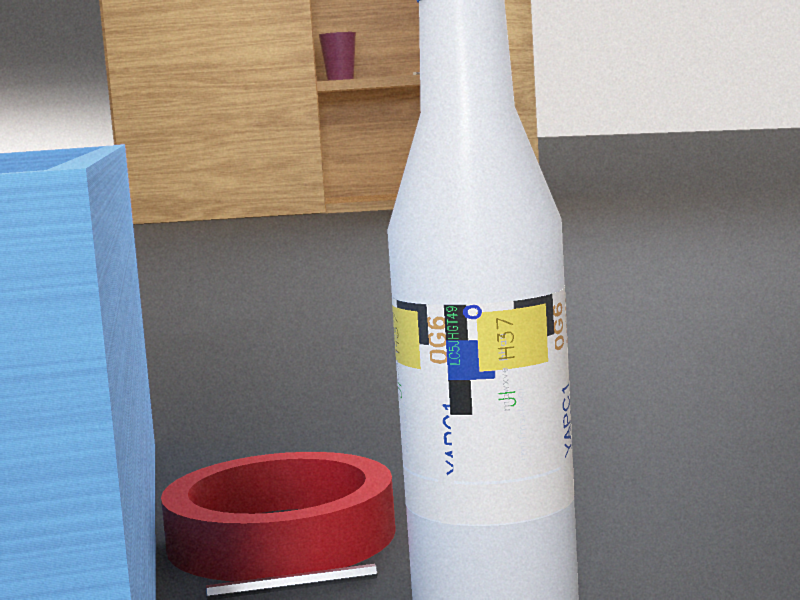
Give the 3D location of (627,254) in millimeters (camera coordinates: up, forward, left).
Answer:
(52, 1388, -259)

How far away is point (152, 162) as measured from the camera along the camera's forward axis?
2252 millimetres

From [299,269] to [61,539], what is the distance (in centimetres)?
116.3

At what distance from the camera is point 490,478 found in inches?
15.90

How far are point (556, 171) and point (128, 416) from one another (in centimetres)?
278.1

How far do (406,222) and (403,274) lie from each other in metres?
0.018

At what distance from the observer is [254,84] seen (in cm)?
221.5

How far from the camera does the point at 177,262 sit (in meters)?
1.610

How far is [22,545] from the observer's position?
290mm

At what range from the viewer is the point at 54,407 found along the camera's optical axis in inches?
11.29

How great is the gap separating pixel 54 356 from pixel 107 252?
6.8 centimetres

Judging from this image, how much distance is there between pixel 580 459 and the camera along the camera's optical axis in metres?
0.612

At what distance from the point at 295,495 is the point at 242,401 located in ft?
0.763

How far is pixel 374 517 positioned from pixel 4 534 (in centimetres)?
22.7

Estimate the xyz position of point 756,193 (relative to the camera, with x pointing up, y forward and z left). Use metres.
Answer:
(0.181, 2.070, -0.605)

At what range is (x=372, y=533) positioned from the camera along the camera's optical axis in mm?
497

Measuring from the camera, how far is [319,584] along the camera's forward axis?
0.469m

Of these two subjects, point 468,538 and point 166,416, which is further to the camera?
point 166,416

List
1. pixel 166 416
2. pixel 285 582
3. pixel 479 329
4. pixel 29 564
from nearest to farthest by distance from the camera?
pixel 29 564
pixel 479 329
pixel 285 582
pixel 166 416

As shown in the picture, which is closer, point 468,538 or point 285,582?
point 468,538

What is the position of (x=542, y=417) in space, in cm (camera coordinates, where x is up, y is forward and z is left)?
(-3.9, 40.7, -4.7)

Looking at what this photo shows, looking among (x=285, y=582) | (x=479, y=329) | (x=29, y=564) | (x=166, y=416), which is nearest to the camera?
(x=29, y=564)
